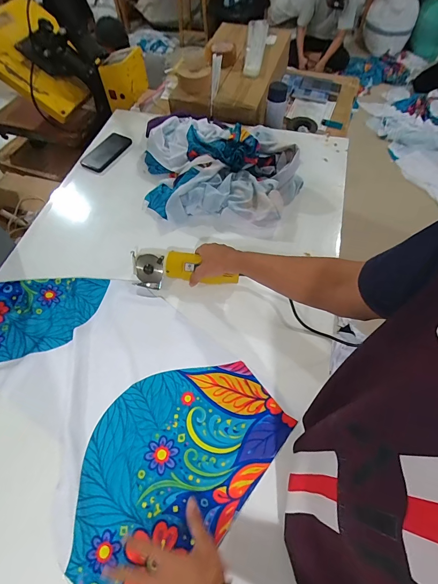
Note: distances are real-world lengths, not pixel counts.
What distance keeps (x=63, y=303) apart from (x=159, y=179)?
433 mm

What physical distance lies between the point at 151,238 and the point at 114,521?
60.4 cm

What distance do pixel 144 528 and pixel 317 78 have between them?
161.7 cm

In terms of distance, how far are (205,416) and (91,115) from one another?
115.5 centimetres

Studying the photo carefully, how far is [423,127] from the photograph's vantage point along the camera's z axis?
2.049 m

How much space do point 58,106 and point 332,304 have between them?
3.968 ft

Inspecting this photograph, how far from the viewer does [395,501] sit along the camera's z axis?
0.820 ft

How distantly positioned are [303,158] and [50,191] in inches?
32.94

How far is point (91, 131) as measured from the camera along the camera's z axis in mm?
1185

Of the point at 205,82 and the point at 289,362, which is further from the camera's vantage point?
the point at 205,82

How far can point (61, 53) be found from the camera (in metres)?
1.122

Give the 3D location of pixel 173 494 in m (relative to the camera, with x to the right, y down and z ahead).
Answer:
(-0.075, 0.336, 0.523)

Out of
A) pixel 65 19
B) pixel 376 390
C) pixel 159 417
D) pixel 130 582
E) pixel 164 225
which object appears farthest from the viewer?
pixel 65 19

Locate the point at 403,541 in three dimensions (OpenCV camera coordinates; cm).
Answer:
(13.6, 18.5, 23.3)

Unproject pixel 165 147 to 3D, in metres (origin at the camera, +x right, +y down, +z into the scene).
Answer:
(-0.154, -0.419, 0.911)

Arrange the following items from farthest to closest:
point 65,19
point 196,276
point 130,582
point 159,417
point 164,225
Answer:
1. point 65,19
2. point 164,225
3. point 196,276
4. point 159,417
5. point 130,582

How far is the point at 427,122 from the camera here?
2052 mm

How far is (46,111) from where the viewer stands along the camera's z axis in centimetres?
112.8

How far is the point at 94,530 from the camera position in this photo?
1.640ft

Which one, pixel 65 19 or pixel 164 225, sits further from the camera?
pixel 65 19

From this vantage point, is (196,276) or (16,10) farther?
(16,10)

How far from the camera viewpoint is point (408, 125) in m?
2.093

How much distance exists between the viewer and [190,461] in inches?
21.61
